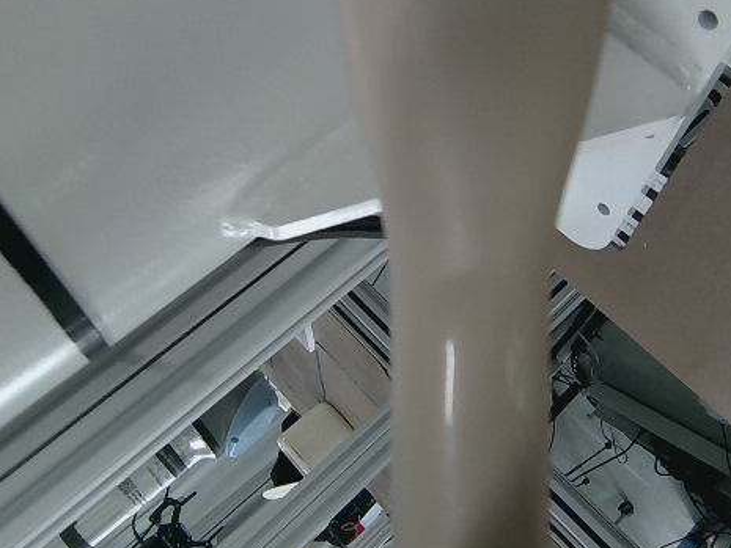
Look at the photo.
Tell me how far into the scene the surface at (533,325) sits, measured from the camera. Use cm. around 14.0 cm
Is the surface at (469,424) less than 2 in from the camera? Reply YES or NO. NO
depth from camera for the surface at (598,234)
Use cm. around 35.2 cm
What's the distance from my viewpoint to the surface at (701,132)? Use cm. around 28.0 cm
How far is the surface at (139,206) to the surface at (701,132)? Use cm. around 21.3 cm
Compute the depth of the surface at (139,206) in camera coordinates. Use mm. around 202 mm
